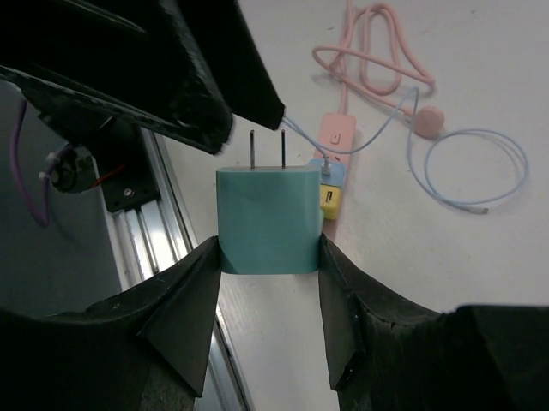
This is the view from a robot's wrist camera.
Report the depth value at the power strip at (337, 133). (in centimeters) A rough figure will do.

43 cm

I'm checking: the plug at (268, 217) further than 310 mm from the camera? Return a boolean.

false

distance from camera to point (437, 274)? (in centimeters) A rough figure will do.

38 cm

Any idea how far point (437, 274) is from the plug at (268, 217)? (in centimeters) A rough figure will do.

31 cm

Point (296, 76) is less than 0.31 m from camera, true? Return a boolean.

false

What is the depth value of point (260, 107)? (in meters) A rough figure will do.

0.18 m

